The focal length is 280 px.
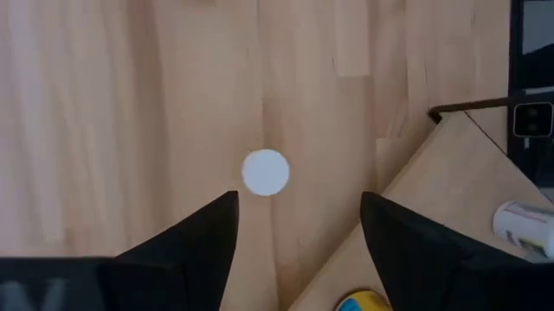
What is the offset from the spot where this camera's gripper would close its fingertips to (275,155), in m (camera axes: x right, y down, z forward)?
(-0.013, -0.021, 0.158)

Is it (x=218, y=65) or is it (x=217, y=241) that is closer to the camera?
(x=217, y=241)

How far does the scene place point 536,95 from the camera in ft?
1.140

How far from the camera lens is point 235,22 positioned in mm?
315

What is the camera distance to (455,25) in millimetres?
357

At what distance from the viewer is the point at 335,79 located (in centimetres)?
33.8

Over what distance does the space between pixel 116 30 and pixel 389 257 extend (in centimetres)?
34.0

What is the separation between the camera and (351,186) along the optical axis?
353 millimetres

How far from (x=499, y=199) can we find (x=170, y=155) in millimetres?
396

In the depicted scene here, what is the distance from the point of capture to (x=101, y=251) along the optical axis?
0.314 metres

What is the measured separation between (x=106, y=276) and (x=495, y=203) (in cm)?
41.7

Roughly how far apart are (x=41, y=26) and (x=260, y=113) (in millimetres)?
242

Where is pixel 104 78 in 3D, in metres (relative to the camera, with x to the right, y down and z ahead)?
(-0.188, -0.086, 0.299)

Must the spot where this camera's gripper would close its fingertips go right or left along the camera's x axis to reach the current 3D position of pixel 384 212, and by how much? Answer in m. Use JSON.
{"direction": "right", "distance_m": 0.023}

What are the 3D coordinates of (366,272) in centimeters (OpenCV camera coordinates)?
(10.0, 13.0, 31.7)

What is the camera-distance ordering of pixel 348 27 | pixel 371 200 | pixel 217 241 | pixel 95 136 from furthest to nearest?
1. pixel 348 27
2. pixel 95 136
3. pixel 371 200
4. pixel 217 241

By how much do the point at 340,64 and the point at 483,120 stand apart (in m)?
0.215

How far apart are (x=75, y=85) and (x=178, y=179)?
146 mm

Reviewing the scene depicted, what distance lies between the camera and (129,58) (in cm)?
30.1

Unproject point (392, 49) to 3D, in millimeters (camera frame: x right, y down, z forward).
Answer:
(141, -135, 347)

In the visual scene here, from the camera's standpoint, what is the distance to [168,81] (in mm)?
309

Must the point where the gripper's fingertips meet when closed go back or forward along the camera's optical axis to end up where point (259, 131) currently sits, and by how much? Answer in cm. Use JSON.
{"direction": "forward", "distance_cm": 22.0}

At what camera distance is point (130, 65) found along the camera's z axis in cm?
30.2

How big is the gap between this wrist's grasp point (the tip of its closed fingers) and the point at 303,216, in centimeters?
24.4

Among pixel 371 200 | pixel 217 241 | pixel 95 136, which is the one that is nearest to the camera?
pixel 217 241

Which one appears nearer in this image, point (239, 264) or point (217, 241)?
point (217, 241)
